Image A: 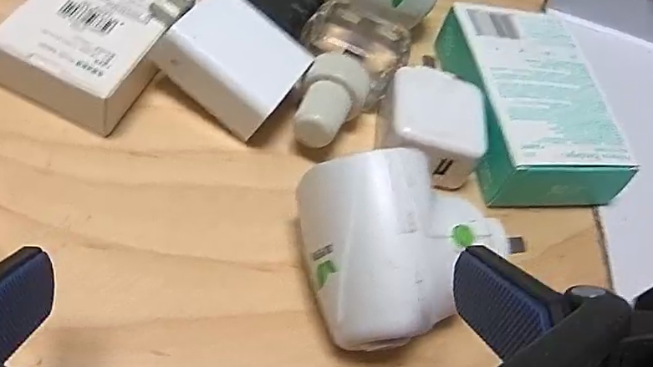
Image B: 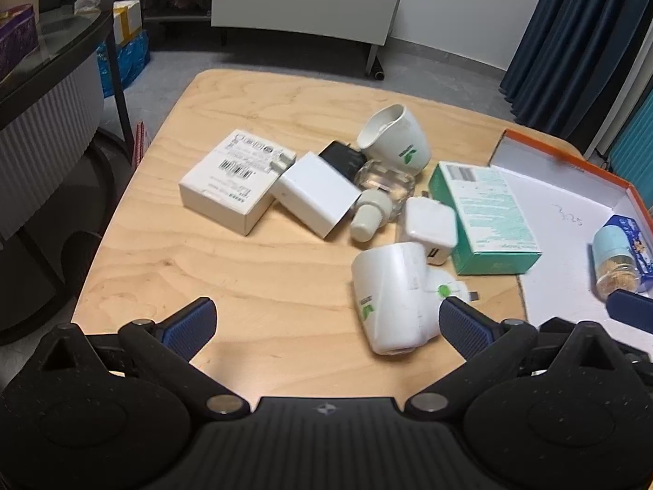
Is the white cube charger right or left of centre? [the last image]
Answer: right
